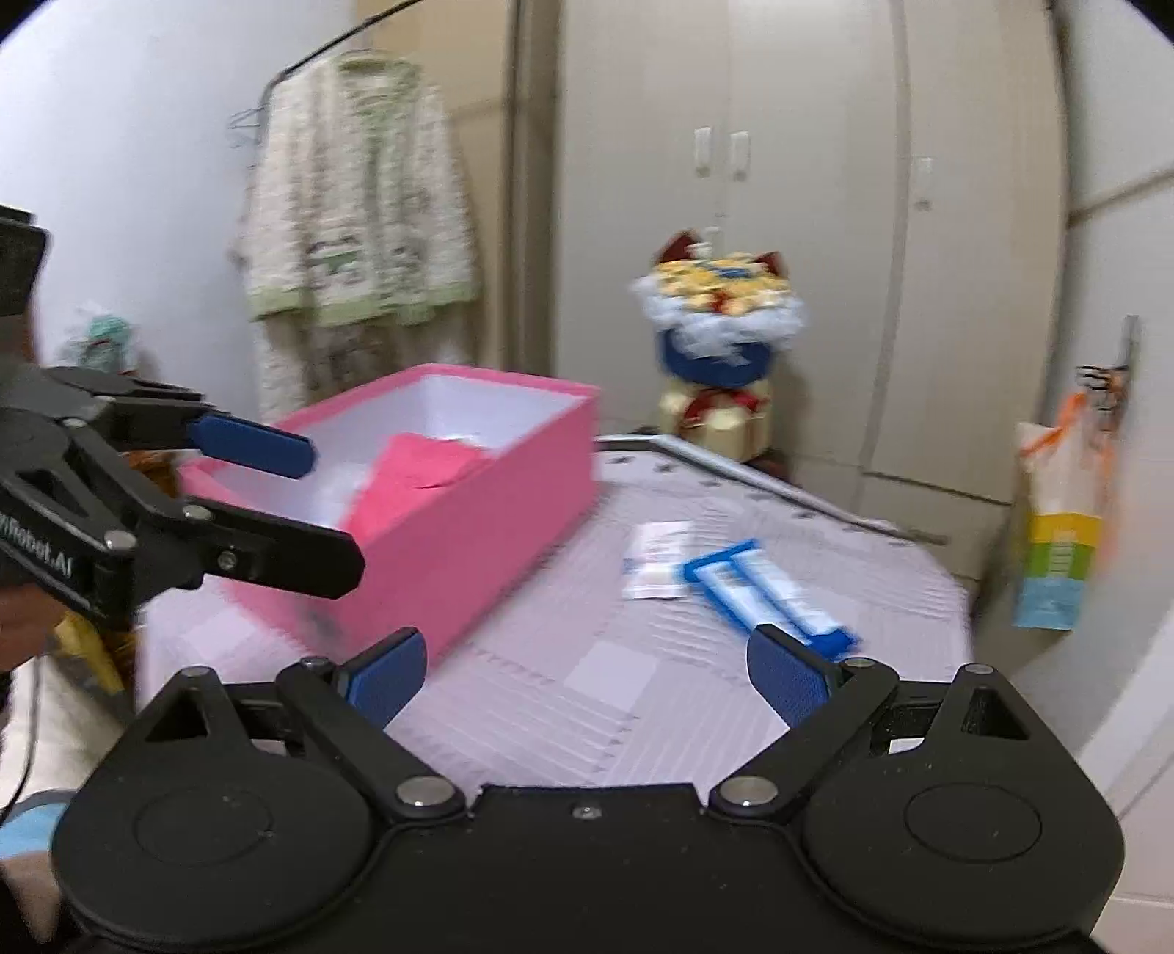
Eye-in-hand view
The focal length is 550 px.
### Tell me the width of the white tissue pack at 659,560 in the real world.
approx. 4.4 cm

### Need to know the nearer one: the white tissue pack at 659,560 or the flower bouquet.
the white tissue pack

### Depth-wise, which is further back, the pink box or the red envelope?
the red envelope

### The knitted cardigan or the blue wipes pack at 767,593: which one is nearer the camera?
the blue wipes pack

